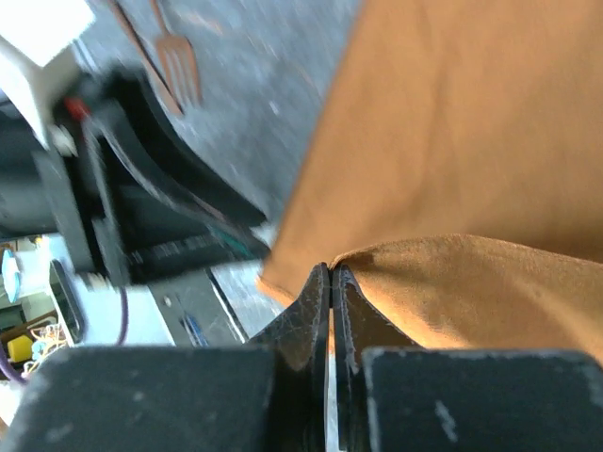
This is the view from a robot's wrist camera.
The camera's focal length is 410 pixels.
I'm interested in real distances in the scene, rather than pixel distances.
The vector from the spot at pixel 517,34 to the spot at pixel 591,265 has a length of 3 in.
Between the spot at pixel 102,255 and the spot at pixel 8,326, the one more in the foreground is the spot at pixel 102,255.
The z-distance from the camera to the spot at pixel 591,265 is 5 in.
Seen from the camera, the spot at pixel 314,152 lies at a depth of 9 in.
